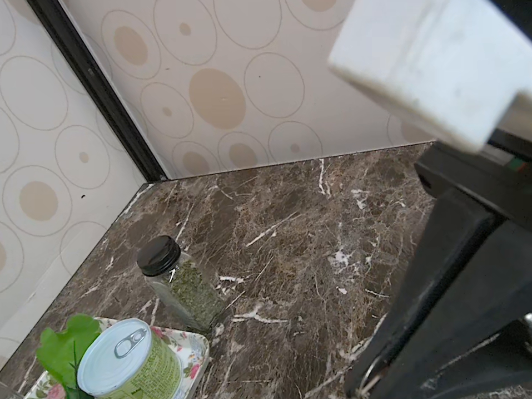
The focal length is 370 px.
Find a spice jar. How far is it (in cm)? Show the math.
Location: (183, 286)
Edge pixels: (145, 244), (216, 320)
Apparent size = sqrt((216 - 145)^2 + (320 - 244)^2) = 104 px
Actual size: about 11.3 cm
Distance from the camera = focal length * actual size / apparent size = 370 * 11.3 / 104 = 40.2 cm
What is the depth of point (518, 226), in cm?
11.0
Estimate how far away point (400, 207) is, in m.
0.472
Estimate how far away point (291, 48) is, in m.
0.572
